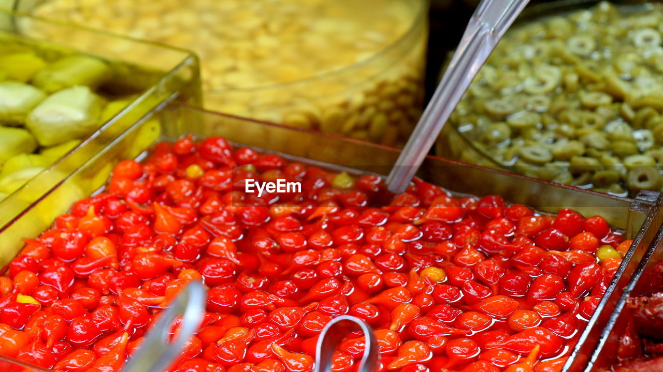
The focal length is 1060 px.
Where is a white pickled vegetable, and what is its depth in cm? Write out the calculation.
Location: (65, 116)
Edge pixels: (31, 131), (101, 100)
Span in the image = √((101 - 31)² + (131 - 100)²) = 77 px
Real span ≈ 5.1 cm
Depth = focal length × real span / span in the image = 1060 × 5.1 / 77 = 70.2 cm
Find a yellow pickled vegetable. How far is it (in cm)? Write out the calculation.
Location: (72, 73)
Edge pixels: (32, 79), (109, 68)
Span in the image = √((109 - 32)² + (79 - 68)²) = 78 px
Real span ≈ 5.6 cm
Depth = focal length × real span / span in the image = 1060 × 5.6 / 78 = 76.1 cm
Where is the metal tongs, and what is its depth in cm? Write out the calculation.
Location: (338, 336)
Edge pixels: (317, 343), (376, 343)
Span in the image = 376 - 317 = 59 px
Real span ≈ 2.6 cm
Depth = focal length × real span / span in the image = 1060 × 2.6 / 59 = 46.7 cm
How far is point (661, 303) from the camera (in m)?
0.562
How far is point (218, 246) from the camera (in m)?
0.621
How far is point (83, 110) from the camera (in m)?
0.719
